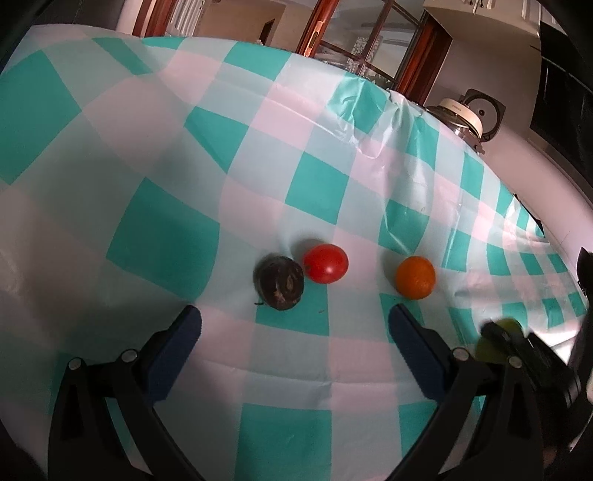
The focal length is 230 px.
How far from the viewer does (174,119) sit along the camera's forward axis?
12.5 cm

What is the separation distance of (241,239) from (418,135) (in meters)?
0.216

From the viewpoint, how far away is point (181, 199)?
0.117 m

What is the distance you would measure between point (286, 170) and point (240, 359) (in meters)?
0.157

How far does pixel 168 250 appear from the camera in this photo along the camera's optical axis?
9.9 cm

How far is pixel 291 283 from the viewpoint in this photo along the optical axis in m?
0.150

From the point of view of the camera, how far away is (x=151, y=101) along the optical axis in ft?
0.352

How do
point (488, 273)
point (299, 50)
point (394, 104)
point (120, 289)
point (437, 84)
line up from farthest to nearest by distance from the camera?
1. point (437, 84)
2. point (299, 50)
3. point (488, 273)
4. point (394, 104)
5. point (120, 289)

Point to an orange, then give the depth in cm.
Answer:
(415,276), 19.5 cm

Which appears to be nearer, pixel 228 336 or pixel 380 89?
pixel 228 336

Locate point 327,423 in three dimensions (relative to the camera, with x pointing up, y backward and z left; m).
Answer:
(-0.108, -0.106, -0.020)

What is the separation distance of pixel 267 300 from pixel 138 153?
11.8 cm

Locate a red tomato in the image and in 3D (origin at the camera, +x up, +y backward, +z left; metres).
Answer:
(326, 263), at (-0.014, -0.174, -0.024)

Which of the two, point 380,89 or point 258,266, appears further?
point 380,89

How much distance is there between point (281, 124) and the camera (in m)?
0.190

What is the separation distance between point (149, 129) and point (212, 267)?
9.2 centimetres

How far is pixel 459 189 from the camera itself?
0.236m

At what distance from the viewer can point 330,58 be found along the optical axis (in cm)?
90.5

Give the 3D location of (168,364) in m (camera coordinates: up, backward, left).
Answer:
(-0.045, -0.068, 0.048)
